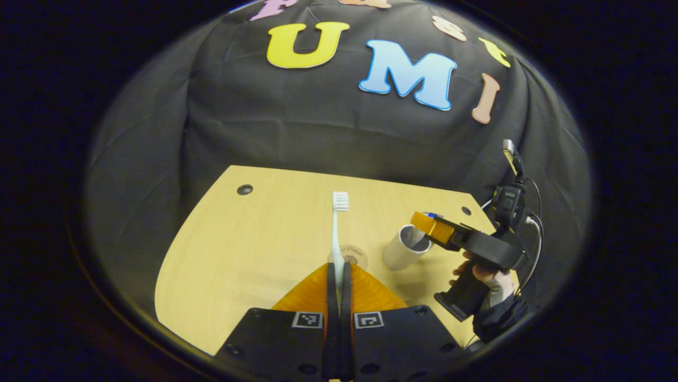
1. Which one's further back, the round brown coaster at (354,257) or the white cup at (401,248)? Answer in JSON.
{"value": "round brown coaster"}
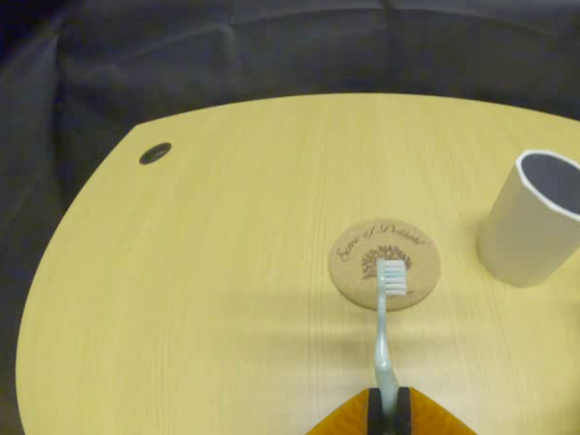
2. Which one's further back, the surface at (384,287) or the surface at (374,255)? Answer in JSON.
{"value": "surface at (374,255)"}
